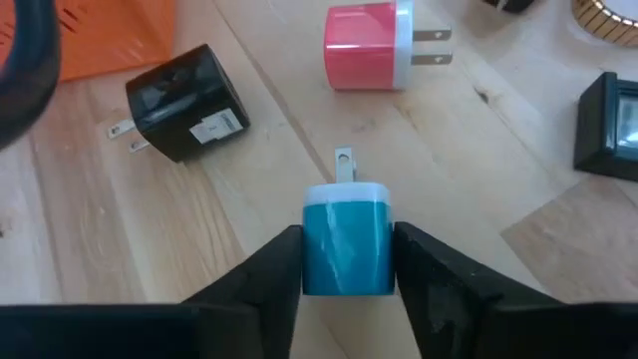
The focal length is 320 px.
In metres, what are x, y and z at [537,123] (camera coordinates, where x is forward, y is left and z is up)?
(0.130, -0.088, 0.024)

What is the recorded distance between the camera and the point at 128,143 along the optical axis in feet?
0.521

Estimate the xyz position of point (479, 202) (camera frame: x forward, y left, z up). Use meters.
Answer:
(0.123, -0.061, -0.008)

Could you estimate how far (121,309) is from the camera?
0.113 feet

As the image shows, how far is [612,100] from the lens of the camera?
0.115 metres

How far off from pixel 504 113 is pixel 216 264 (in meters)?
0.134

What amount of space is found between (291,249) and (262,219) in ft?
0.170

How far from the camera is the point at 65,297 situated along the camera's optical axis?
0.442ft

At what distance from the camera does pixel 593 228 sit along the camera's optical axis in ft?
0.372

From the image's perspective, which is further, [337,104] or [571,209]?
[337,104]

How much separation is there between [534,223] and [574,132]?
43 mm

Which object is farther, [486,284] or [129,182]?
[129,182]

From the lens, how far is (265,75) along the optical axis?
6.32 inches

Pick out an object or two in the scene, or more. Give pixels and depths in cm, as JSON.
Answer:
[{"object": "pink plug", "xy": [368, 47], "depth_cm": 12.5}, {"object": "black plug", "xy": [184, 100], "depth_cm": 12.3}, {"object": "blue plug", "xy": [347, 244], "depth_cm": 9.5}]

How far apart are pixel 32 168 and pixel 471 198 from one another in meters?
0.209

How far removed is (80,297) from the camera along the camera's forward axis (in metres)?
0.134

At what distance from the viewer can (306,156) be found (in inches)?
5.56

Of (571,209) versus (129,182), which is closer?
(571,209)
